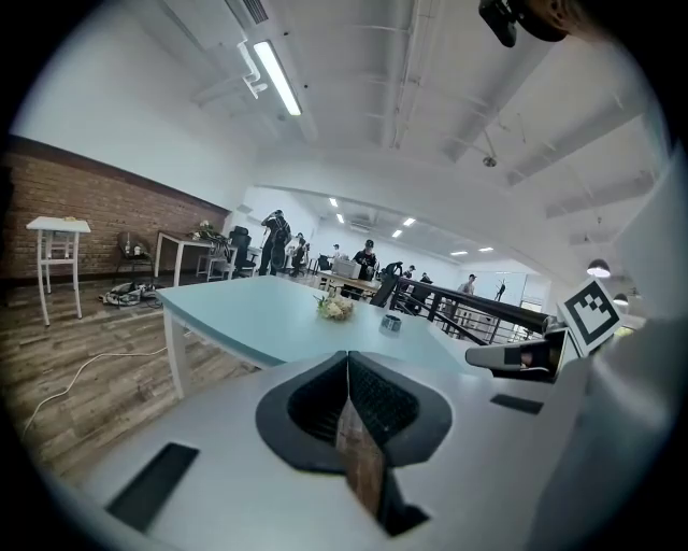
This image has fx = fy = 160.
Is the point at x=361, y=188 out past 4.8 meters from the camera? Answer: No
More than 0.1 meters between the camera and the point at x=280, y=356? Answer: Yes
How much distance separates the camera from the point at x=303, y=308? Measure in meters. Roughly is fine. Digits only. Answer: 0.7
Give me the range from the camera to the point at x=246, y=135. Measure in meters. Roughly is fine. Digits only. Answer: 2.4
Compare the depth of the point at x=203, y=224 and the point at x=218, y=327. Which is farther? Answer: point at x=203, y=224
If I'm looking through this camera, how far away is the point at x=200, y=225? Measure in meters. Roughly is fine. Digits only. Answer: 2.3
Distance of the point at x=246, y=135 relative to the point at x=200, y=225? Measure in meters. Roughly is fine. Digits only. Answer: 2.1
